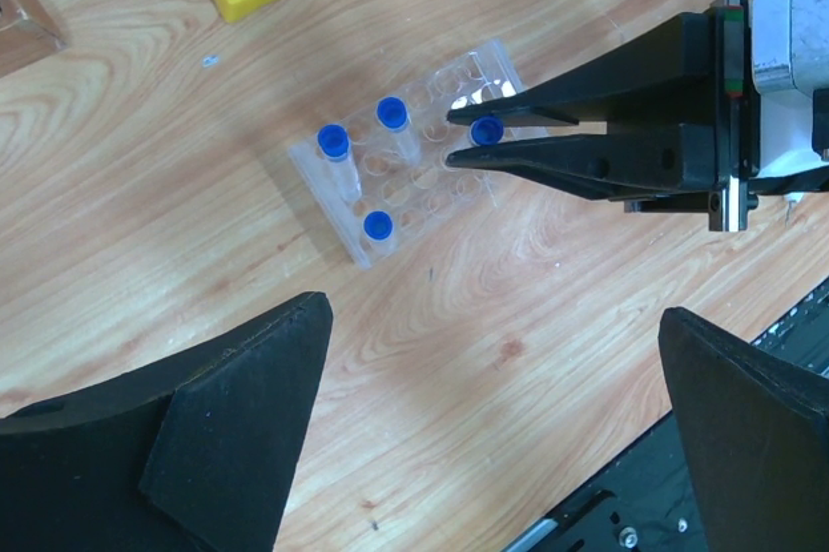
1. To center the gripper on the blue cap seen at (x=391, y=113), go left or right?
Left.
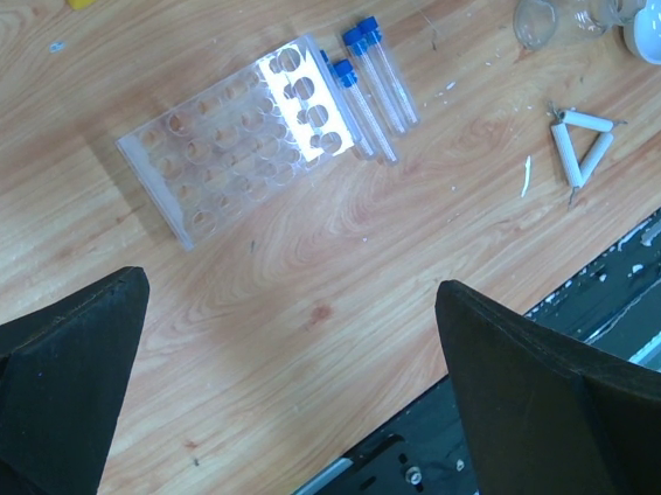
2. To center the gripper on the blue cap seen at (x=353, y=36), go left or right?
Right.
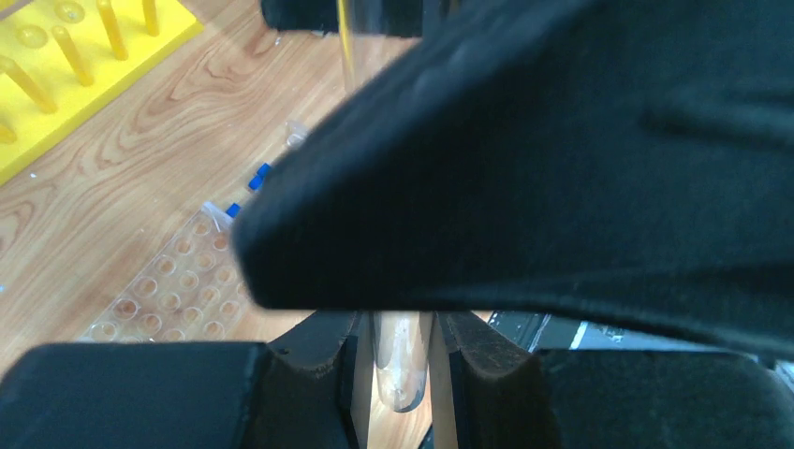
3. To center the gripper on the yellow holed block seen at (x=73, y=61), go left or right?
Left.
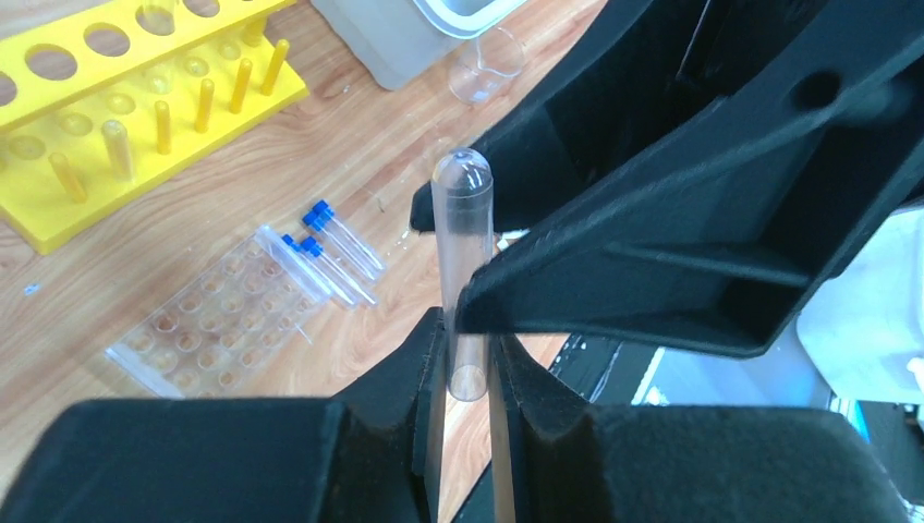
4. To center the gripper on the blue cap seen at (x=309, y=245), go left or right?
Left.
